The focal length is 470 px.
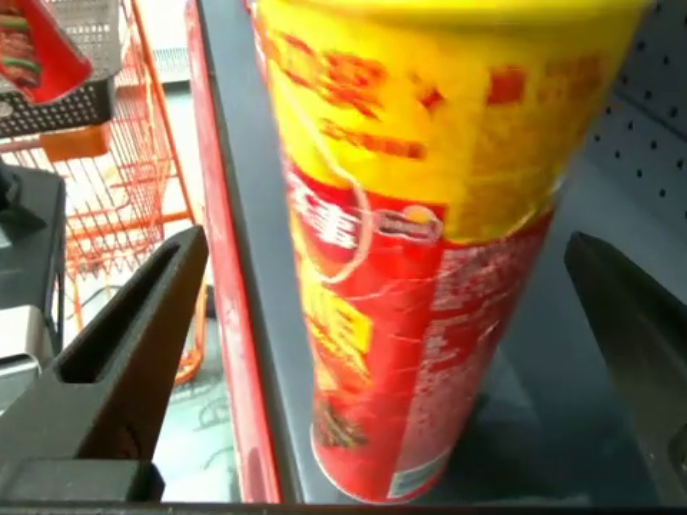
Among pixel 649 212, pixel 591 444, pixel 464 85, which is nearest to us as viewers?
pixel 464 85

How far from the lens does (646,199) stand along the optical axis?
334mm

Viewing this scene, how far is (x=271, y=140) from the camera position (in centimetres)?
39.5

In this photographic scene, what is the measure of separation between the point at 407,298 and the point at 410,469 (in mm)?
99

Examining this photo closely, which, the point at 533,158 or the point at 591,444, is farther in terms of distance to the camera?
the point at 591,444

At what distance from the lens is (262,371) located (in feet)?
0.840

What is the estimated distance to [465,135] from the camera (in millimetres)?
70

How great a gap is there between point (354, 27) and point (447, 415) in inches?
4.67

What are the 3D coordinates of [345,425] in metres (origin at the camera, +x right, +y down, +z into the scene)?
(0.001, 0.056, 0.155)

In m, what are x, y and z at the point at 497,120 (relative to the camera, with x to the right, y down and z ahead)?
(0.023, -0.020, 0.069)

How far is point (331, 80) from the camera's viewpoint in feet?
0.235

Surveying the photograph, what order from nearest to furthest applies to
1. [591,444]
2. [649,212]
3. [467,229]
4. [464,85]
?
[464,85]
[467,229]
[591,444]
[649,212]

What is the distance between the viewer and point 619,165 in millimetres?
353

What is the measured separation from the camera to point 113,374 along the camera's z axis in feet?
0.260

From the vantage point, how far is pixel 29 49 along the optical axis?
38.0 cm

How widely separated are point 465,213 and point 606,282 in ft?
0.134

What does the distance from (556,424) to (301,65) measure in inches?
9.17

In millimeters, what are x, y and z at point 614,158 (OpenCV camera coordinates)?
(212, -78, 356)

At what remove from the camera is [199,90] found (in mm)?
450

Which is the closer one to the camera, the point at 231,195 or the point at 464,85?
the point at 464,85

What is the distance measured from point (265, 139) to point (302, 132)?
0.329 m

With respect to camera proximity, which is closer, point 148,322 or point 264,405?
point 148,322

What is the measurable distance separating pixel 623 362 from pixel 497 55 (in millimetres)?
70
